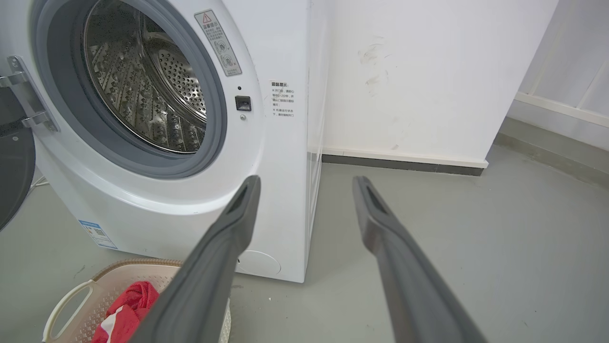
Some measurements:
nearer to lens (the surface at x=405, y=277 / the surface at x=50, y=153) ... The surface at x=405, y=277
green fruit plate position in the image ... No green fruit plate in view
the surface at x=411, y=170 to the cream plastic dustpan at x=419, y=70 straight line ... Cream plastic dustpan not visible
clothes position in the image ... x=126, y=309
the surface at x=400, y=29/the surface at x=63, y=329 closer to camera ... The surface at x=63, y=329
